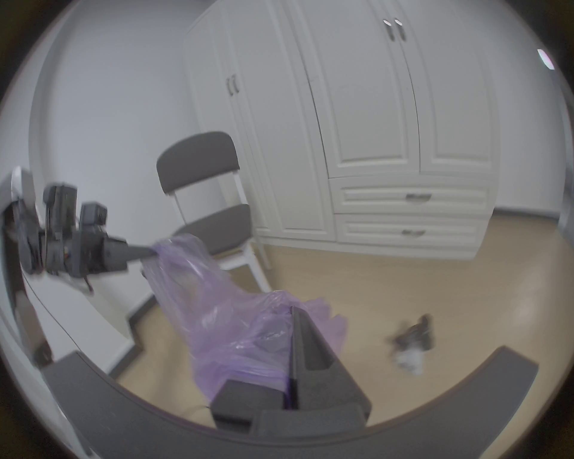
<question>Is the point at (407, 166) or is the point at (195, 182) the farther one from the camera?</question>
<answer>point at (195, 182)</answer>
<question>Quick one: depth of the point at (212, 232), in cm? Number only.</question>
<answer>46.9</answer>
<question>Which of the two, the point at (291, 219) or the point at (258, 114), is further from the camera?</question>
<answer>point at (291, 219)</answer>
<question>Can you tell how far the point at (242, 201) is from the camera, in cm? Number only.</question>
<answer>70.8</answer>
